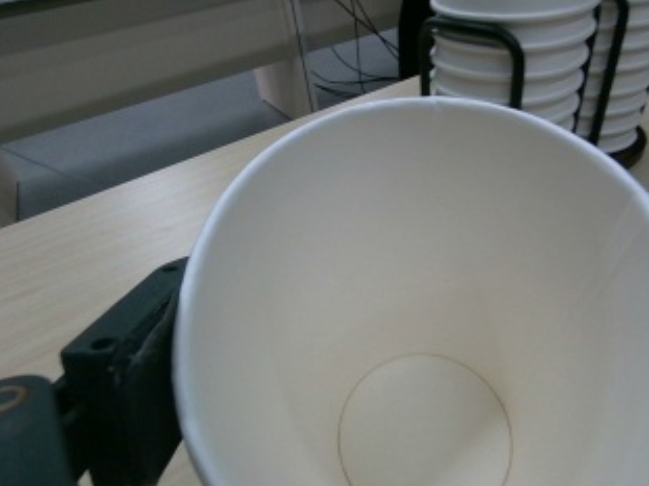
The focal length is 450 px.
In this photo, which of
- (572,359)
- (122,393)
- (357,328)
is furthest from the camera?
(357,328)

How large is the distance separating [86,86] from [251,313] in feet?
5.012

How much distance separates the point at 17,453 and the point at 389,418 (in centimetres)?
10.4

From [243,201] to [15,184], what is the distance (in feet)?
5.828

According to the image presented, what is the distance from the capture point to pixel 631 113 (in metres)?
0.295

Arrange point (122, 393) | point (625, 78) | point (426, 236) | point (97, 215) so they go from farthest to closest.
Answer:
1. point (97, 215)
2. point (625, 78)
3. point (426, 236)
4. point (122, 393)

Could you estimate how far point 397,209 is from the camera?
0.333ft

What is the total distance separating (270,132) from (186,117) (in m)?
1.457

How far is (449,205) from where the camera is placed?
9.9cm

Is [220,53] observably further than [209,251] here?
Yes

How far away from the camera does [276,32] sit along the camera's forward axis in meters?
1.420

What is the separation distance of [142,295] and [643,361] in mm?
80

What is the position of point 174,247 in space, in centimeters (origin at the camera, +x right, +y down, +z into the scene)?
(-10.6, 0.3, 33.6)

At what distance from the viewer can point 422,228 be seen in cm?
10.4

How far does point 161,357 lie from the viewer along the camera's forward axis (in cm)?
7.1

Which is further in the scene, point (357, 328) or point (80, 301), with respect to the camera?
point (80, 301)

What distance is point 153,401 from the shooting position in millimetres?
69

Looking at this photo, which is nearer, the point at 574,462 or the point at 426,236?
the point at 574,462

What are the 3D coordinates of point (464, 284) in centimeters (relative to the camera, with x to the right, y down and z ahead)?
(3.5, 1.1, 11.1)

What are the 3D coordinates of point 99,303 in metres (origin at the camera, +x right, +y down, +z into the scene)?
(-0.142, 0.038, 0.301)

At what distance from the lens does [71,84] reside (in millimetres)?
1365

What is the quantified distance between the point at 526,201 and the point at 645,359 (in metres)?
0.036

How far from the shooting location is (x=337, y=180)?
0.095 m
